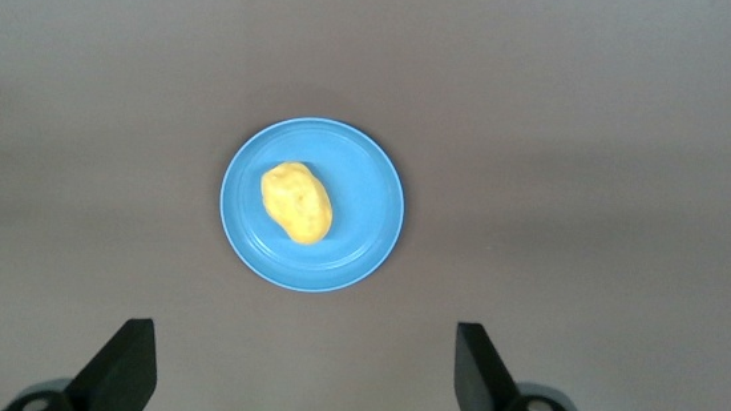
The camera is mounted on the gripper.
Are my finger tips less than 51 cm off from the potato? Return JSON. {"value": true}
